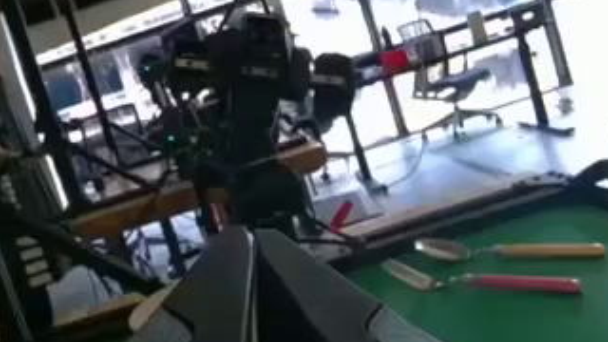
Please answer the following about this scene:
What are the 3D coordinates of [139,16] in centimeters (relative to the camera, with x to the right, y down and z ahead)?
(-123.2, -116.1, 447.3)

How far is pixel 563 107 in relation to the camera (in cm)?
462.0

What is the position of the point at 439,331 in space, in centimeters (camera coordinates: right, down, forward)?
(11.7, 14.1, 57.6)

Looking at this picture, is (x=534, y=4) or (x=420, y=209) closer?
(x=420, y=209)

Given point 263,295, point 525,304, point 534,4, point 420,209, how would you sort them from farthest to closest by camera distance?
point 534,4, point 420,209, point 525,304, point 263,295

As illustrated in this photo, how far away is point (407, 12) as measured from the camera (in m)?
4.692

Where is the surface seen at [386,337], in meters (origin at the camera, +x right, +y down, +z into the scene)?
(0.009, 0.018, 0.070)

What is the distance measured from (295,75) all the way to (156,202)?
3.777 ft

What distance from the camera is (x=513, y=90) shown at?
4.709 meters

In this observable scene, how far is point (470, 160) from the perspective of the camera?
162.30 inches

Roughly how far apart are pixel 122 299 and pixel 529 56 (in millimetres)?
4371

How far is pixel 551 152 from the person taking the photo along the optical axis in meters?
3.809

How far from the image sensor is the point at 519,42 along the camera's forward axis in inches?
182.17

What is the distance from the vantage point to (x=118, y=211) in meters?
1.652

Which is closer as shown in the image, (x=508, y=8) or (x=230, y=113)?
(x=230, y=113)

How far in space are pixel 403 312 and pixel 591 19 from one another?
4566 millimetres

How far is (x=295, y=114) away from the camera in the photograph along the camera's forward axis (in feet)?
2.220

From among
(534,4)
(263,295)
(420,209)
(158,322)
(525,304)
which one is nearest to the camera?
(158,322)

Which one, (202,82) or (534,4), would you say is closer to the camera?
(202,82)

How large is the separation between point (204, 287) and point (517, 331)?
514 mm

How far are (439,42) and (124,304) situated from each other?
4.142 metres

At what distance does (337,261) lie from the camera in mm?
781

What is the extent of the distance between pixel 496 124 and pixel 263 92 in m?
4.393
